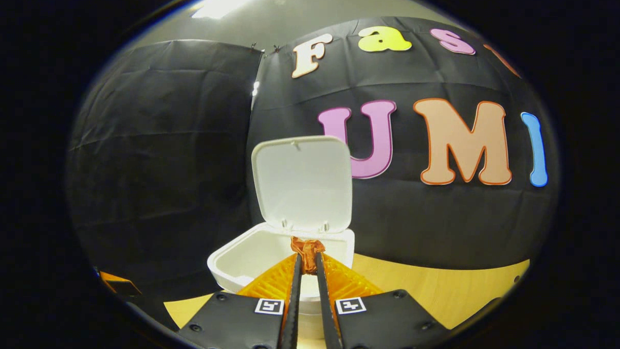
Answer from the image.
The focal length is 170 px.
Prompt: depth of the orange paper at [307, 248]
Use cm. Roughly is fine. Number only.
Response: 15

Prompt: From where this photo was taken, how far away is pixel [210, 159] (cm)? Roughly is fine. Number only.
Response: 79

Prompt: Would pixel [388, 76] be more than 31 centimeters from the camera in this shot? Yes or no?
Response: yes

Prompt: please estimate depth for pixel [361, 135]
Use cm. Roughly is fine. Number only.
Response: 57

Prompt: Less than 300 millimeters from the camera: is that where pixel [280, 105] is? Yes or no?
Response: no

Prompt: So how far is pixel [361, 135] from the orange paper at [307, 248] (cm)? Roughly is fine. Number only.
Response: 52

